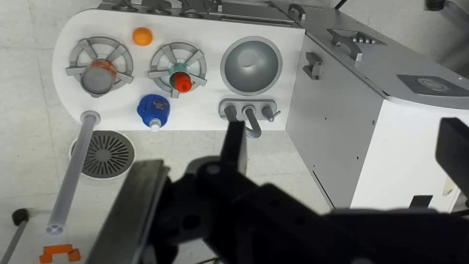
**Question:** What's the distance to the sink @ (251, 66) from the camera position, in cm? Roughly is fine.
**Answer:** 92 centimetres

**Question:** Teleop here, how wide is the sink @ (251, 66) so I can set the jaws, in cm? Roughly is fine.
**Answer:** 16 centimetres

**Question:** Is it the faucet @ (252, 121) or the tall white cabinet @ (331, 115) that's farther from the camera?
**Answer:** The faucet

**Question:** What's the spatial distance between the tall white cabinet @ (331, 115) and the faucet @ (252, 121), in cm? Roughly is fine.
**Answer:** 22 centimetres

